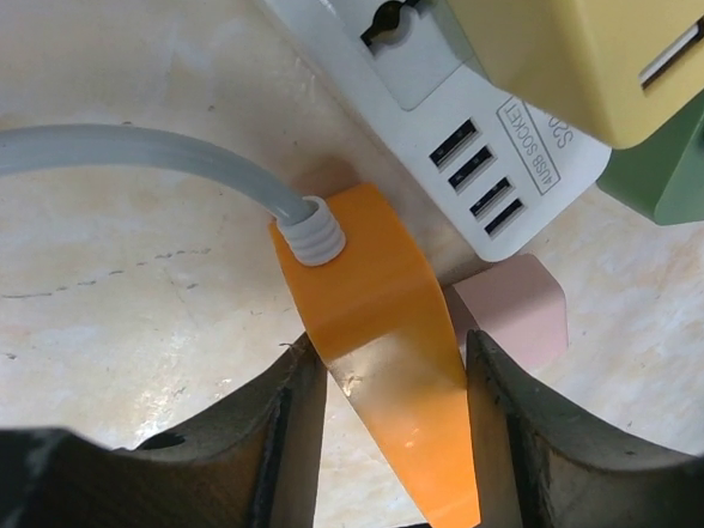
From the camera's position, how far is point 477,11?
7.7 centimetres

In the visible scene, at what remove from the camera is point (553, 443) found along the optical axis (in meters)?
0.07

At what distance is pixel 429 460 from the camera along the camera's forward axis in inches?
6.09

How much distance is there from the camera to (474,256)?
0.615ft

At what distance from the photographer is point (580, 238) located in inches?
8.18

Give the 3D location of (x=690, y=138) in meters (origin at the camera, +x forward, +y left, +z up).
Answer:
(0.152, -0.105, 0.039)

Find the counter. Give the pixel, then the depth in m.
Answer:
[60, 283], 0.135 m

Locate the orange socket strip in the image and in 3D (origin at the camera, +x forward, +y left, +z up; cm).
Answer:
[371, 283], at (11.4, -0.5, -0.4)

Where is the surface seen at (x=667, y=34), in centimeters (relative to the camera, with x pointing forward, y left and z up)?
(6.3, -4.0, 3.0)

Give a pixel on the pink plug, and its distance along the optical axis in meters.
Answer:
(513,313), 0.171 meters

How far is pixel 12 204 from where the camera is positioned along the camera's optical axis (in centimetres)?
12.0

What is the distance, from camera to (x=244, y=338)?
0.17 m

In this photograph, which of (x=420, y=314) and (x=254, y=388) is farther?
(x=420, y=314)

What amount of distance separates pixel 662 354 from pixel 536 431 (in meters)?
0.30

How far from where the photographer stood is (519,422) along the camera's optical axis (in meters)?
0.08

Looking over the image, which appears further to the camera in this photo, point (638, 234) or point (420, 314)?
point (638, 234)

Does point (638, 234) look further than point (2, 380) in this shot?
Yes

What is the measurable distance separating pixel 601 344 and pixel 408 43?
0.750 ft

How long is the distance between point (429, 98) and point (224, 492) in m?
0.09

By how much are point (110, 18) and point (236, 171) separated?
38 millimetres
